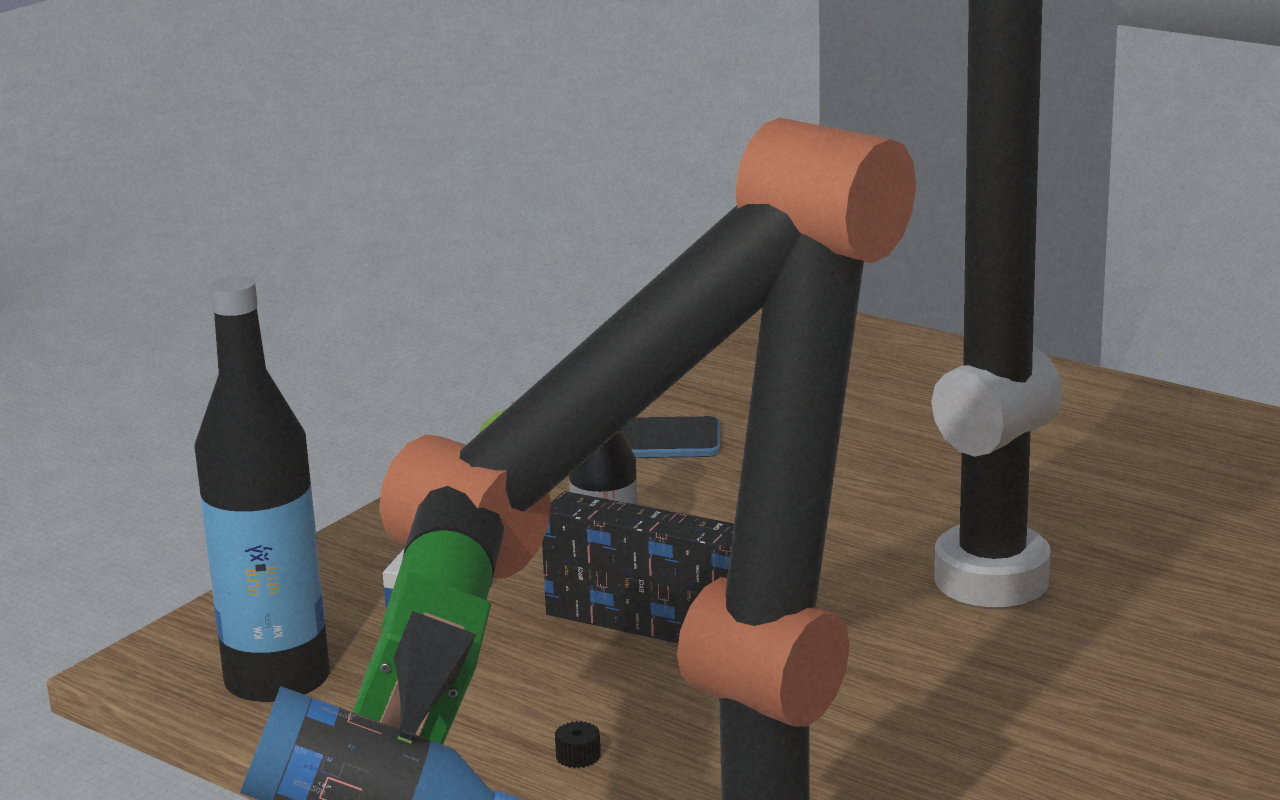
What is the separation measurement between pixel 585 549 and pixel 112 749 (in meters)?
1.52

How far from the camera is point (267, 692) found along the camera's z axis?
1.60 metres

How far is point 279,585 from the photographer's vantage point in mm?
1575

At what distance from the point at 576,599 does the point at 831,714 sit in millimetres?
228

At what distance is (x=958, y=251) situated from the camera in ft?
11.52

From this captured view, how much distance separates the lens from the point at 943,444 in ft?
6.44

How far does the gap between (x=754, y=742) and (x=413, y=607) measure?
9.90 inches

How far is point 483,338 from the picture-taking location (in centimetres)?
427.8

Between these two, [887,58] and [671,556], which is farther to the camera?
[887,58]

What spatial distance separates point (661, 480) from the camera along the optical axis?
1916 mm

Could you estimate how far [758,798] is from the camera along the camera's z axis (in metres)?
1.30

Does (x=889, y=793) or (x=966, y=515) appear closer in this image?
(x=889, y=793)

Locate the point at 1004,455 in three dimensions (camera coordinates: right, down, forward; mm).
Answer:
(265, 40, 1659)

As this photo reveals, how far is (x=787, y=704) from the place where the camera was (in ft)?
4.10

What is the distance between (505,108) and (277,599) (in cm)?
418.7

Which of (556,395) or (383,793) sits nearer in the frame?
(383,793)

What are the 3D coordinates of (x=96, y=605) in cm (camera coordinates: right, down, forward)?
(-80.3, 30.4, 336.6)

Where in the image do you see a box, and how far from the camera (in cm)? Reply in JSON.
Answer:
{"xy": [629, 564], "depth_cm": 165.5}
